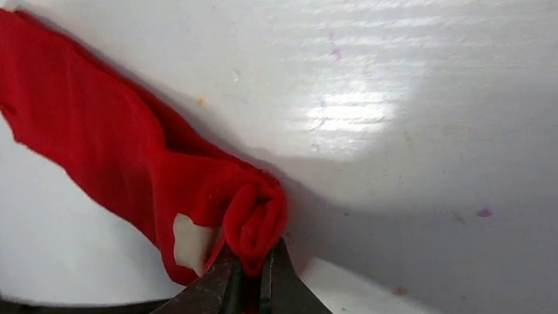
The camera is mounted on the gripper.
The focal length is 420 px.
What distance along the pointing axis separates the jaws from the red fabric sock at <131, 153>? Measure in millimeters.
43 millimeters

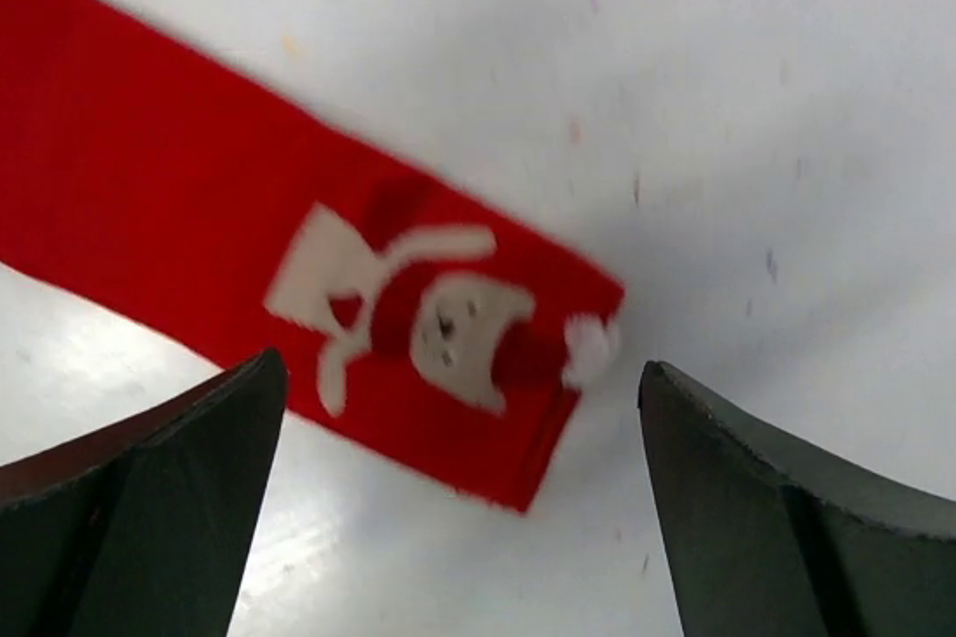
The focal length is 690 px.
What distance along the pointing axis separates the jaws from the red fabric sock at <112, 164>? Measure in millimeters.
77 millimeters

